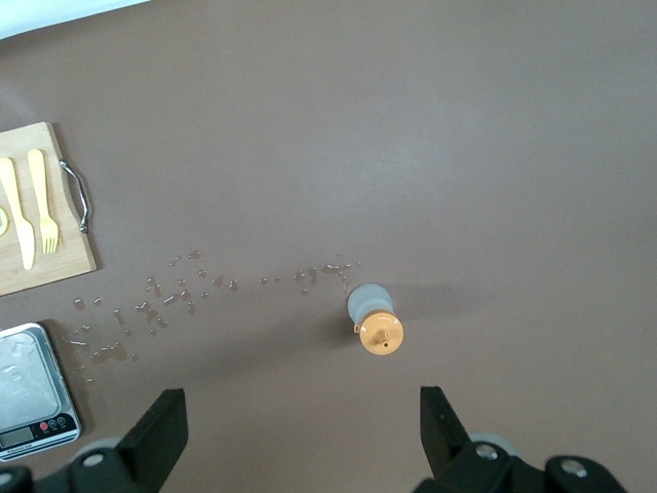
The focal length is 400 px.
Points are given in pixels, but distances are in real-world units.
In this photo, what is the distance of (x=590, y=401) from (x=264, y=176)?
651 millimetres

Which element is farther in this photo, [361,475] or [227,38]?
[361,475]

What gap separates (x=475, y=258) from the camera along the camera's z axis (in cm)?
63.4

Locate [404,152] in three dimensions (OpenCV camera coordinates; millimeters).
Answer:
(116, -149, 621)

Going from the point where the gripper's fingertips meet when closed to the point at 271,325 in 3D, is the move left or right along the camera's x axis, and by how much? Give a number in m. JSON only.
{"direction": "left", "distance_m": 0.085}

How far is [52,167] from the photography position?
0.611 m

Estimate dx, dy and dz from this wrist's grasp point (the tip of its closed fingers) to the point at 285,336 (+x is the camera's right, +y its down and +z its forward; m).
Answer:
(-0.062, 0.083, 0.481)

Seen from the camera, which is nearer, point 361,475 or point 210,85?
point 210,85

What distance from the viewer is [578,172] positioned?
2.042 ft

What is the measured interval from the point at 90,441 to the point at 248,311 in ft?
1.148

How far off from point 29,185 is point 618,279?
3.097 feet

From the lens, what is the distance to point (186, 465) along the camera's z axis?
0.664 metres

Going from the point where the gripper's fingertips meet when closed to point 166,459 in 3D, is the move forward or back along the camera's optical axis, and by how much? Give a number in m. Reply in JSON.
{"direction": "back", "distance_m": 0.034}

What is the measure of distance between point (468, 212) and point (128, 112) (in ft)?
1.823

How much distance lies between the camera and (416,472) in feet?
2.182

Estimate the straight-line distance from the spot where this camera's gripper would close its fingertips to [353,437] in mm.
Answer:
560

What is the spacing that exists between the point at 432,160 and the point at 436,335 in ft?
0.918

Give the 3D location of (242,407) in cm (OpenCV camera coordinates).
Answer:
(-14.6, 26.3, 65.5)

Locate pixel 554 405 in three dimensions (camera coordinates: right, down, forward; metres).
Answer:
(0.373, 0.261, 0.655)

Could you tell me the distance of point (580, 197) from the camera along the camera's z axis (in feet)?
2.053

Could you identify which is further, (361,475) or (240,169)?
(361,475)

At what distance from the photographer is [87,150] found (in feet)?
2.034

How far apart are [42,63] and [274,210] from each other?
0.423 meters

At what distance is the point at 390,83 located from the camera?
612 millimetres

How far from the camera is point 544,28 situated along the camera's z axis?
604 mm
